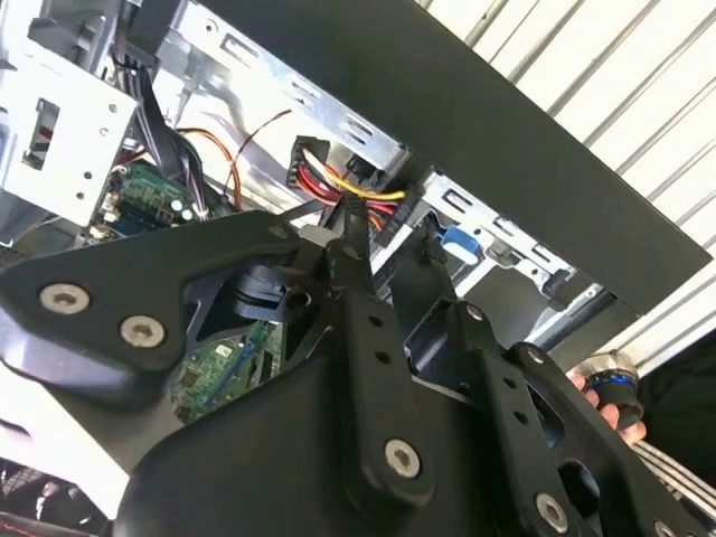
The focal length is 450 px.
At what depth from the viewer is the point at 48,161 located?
0.537ft

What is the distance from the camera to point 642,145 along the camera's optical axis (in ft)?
1.099

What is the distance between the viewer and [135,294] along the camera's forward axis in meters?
0.072

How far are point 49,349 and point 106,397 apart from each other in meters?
0.010

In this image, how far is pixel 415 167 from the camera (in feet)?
0.524

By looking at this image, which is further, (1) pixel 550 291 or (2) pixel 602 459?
(1) pixel 550 291

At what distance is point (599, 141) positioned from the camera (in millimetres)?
333

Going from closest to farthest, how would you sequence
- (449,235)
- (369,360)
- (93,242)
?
(369,360) → (449,235) → (93,242)

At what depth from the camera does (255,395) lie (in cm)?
7.0

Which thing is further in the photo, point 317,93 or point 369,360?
point 317,93

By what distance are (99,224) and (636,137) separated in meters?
0.404

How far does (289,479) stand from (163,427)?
21mm

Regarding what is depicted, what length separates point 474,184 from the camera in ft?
0.521

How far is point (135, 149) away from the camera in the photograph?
28.9 cm

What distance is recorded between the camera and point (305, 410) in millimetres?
71

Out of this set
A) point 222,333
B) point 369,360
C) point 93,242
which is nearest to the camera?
point 369,360

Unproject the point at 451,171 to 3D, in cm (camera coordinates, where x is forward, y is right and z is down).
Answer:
(15.6, 3.4, -3.3)

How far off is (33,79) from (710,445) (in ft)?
2.971

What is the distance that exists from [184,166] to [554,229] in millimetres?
194

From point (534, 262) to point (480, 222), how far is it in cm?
4.0

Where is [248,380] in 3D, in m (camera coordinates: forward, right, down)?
(0.369, -0.089, 0.095)

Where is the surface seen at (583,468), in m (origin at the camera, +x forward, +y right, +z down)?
(0.093, 0.048, 0.043)

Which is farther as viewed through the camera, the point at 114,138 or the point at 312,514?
the point at 114,138
